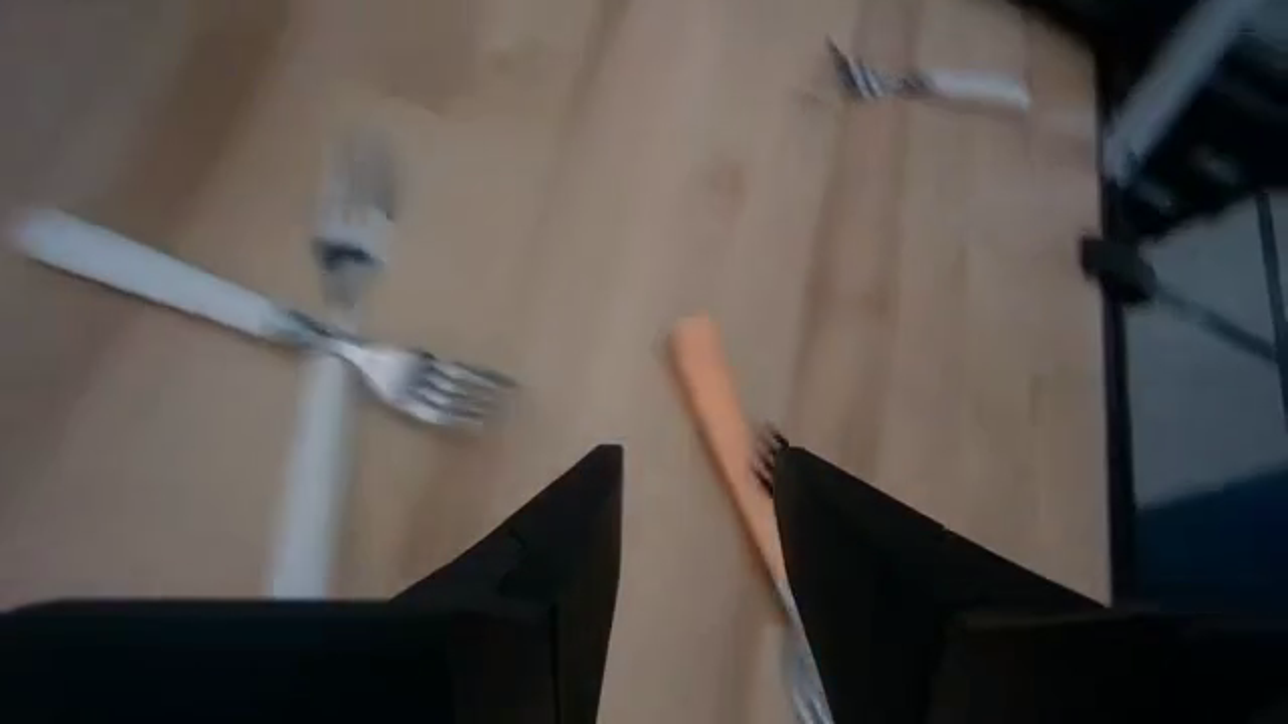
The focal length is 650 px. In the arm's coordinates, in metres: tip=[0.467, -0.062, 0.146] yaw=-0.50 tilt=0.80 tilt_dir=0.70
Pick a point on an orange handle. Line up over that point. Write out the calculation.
Orange handle: at (699, 363)
Going straight down, the gripper lands at: (535, 562)
Gap right in the picture ≈ 0.060 m
Gap up in the picture ≈ 0.082 m
Picture right, in the arm's axes = (cos(yaw), sin(yaw)) = (cos(-0.50), sin(-0.50)) = (0.878, -0.479)
Picture up, in the arm's axes = (-sin(yaw), cos(yaw)) = (0.479, 0.878)
Move = gap right · picture right + gap up · picture up = 0.060 · (0.878, -0.479) + 0.082 · (0.479, 0.878) = (0.092, 0.043) m
New position = tip + move = (0.467, -0.062) + (0.092, 0.043) = (0.559, -0.019) m
Length of the move = √(0.092² + 0.043²) = 0.102 m
Lined up to begin with (within 0.02 m)? 0.102 ≥ 0.02, so no
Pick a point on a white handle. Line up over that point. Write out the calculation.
White handle: at (65, 242)
Going straight down, the gripper lands at: (535, 562)
Gap right in the picture ≈ -0.165 m
Gap up in the picture ≈ 0.093 m
Picture right, in the arm's axes = (cos(yaw), sin(yaw)) = (cos(-0.50), sin(-0.50)) = (0.878, -0.479)
Picture up, in the arm's axes = (-sin(yaw), cos(yaw)) = (0.479, 0.878)
Move = gap right · picture right + gap up · picture up = -0.165 · (0.878, -0.479) + 0.093 · (0.479, 0.878) = (-0.100, 0.161) m
New position = tip + move = (0.467, -0.062) + (-0.100, 0.161) = (0.367, 0.099) m
Length of the move = √((-0.100)² + 0.161²) = 0.190 m
Lined up to begin with (within 0.02 m)? 0.190 ≥ 0.02, so no
